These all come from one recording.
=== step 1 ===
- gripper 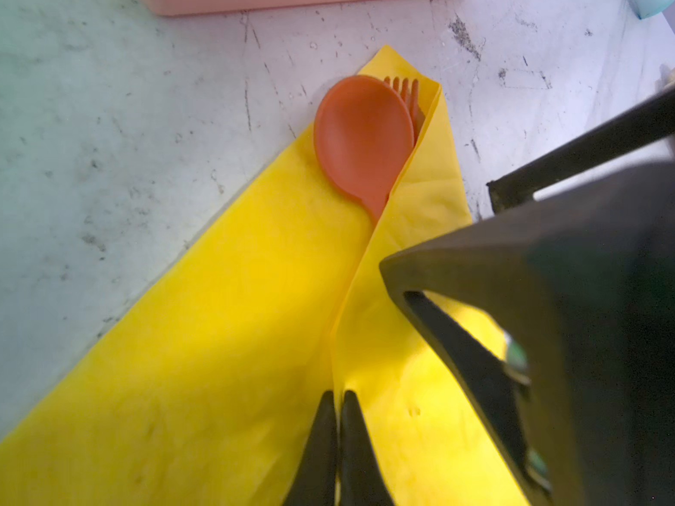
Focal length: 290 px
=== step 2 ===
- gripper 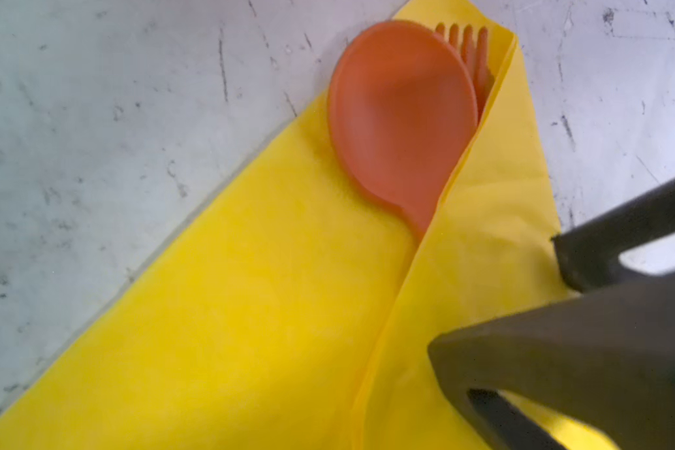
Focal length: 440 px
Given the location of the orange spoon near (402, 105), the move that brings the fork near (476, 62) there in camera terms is 21 mm left, 15 mm down and 9 mm back.
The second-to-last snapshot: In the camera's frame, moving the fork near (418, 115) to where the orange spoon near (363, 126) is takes 24 mm left, 9 mm down and 12 mm back.
